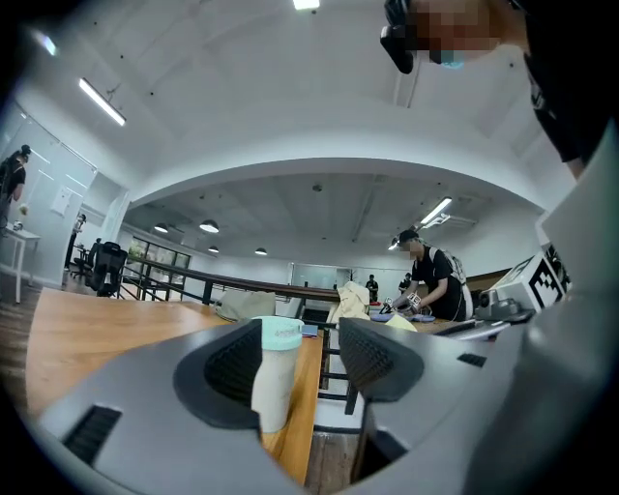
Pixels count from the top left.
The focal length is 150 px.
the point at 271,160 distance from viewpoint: 1.3m.
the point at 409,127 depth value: 1.2m.
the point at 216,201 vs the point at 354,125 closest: The point at 354,125.
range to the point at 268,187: 3.4m.
